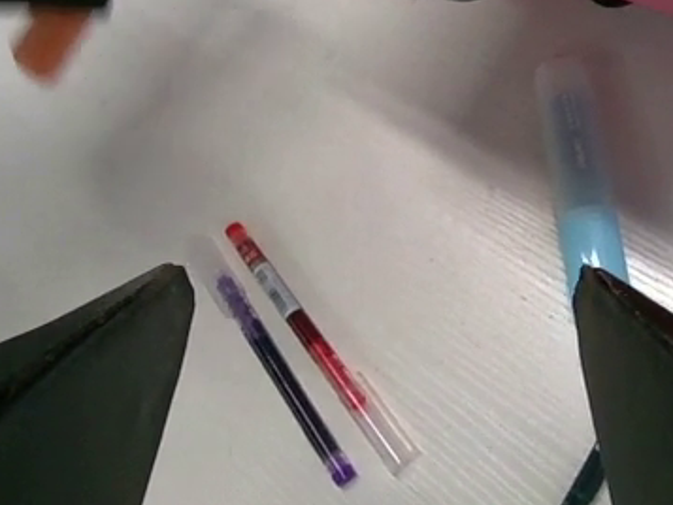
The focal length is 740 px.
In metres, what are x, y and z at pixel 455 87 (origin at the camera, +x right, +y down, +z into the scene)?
(0.057, -0.079, 0.347)

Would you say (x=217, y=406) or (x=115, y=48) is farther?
(x=115, y=48)

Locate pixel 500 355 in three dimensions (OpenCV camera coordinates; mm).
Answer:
(69, 43, 309)

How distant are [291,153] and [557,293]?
0.15 metres

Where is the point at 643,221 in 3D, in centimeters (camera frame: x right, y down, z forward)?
(12.9, -1.3, 29.8)

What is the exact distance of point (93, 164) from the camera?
1.391ft

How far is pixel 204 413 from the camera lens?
35.8cm

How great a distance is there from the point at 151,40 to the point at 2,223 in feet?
0.44

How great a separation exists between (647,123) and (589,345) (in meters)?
0.20

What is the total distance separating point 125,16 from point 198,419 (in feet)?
0.80

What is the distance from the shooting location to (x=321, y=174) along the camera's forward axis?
0.36 meters

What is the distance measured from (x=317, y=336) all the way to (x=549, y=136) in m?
0.14

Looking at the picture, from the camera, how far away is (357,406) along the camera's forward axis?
324 millimetres

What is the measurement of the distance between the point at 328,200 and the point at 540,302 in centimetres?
11.3

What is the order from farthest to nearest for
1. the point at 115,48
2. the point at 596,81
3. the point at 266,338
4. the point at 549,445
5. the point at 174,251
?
the point at 115,48 > the point at 174,251 > the point at 266,338 > the point at 596,81 > the point at 549,445

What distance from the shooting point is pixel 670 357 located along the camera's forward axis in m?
0.10

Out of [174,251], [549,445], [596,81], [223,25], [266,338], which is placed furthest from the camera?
[223,25]

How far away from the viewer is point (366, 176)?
0.35 m

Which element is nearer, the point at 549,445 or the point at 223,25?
the point at 549,445

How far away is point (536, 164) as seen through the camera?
1.057 feet

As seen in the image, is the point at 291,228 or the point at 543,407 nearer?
the point at 543,407

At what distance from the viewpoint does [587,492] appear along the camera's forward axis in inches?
10.95

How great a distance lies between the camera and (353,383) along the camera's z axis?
32.9cm
